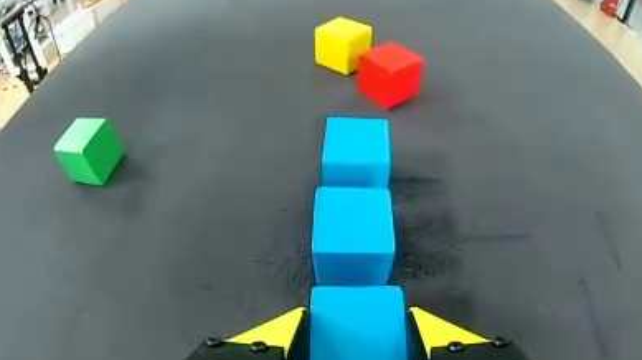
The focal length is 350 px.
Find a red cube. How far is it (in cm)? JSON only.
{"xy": [390, 70], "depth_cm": 20.4}
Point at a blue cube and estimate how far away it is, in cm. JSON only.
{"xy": [357, 161], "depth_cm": 14.9}
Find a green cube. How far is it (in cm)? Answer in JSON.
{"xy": [89, 147], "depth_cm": 15.2}
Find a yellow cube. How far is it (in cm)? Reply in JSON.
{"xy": [344, 40], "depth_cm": 22.7}
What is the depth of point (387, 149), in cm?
15.4
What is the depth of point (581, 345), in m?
0.125
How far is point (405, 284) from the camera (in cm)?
14.4
